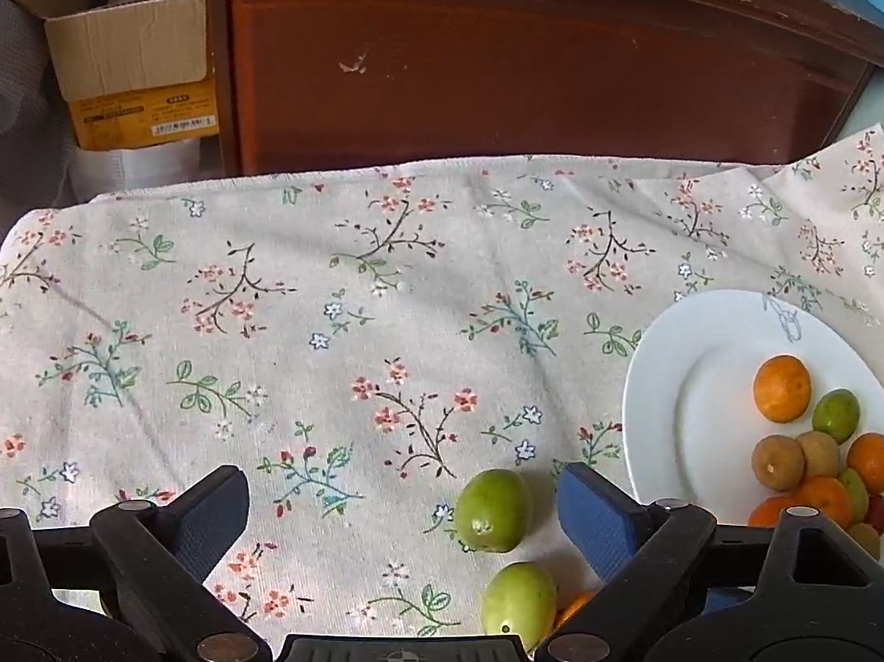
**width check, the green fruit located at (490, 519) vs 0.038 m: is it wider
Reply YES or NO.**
NO

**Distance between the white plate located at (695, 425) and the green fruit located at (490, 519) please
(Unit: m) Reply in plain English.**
It comes to 0.124 m.

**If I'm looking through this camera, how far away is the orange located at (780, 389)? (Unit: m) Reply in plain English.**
I'd say 0.255 m.

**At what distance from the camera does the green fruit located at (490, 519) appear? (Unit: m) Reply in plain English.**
It's 0.210 m away.

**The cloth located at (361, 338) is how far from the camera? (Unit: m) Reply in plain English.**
0.278 m or so.

